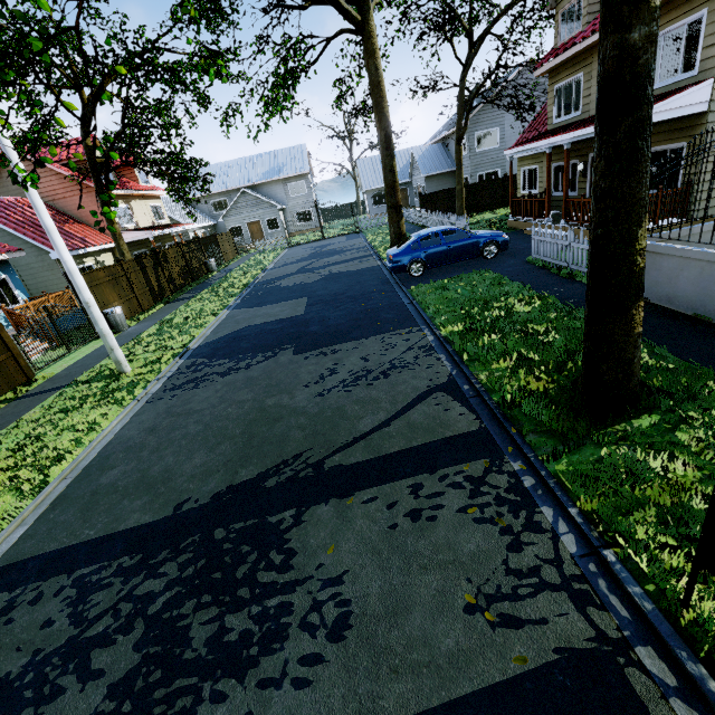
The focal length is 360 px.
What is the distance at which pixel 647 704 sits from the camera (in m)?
2.27

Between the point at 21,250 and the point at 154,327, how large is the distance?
8.08m

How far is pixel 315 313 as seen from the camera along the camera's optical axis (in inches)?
463

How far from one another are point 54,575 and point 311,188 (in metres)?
42.4

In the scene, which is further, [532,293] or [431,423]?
[532,293]

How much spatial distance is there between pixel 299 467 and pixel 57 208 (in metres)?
27.1

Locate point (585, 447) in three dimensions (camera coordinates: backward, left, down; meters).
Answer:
(-4.25, -2.72, 1.07)

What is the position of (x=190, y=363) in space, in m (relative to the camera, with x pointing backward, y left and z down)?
(-9.80, 4.58, 0.17)

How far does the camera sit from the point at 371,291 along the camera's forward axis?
1296cm

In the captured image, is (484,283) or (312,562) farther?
(484,283)

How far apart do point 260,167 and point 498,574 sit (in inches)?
1834

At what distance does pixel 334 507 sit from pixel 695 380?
500cm

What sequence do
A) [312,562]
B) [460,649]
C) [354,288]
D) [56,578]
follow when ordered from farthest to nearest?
[354,288] > [56,578] > [312,562] > [460,649]

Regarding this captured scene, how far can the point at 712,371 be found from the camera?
477cm

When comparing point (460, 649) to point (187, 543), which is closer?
point (460, 649)

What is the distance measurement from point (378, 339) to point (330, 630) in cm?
634

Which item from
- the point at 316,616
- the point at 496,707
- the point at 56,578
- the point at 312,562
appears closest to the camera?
the point at 496,707

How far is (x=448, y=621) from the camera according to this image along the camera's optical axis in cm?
290

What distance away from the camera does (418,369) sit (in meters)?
6.89

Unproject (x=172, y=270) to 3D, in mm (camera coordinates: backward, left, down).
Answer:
(-20797, 10756, -5037)

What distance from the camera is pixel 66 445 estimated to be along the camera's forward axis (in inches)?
268

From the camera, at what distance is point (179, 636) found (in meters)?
3.21

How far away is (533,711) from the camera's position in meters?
2.33
